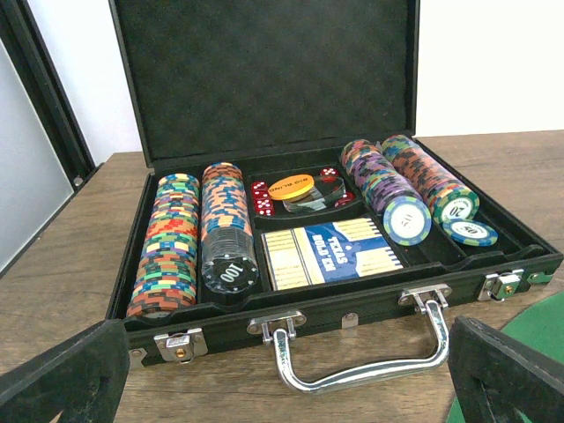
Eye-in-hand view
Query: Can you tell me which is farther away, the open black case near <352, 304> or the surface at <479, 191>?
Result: The surface at <479, 191>.
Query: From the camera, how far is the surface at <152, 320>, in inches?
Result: Approximately 7.8 inches.
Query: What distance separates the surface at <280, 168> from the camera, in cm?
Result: Approximately 36.7 centimetres.
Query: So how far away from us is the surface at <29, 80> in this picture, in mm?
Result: Approximately 403 millimetres.
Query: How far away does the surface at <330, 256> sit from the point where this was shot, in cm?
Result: Approximately 25.0 centimetres.
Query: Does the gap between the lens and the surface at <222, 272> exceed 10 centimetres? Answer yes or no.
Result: Yes.
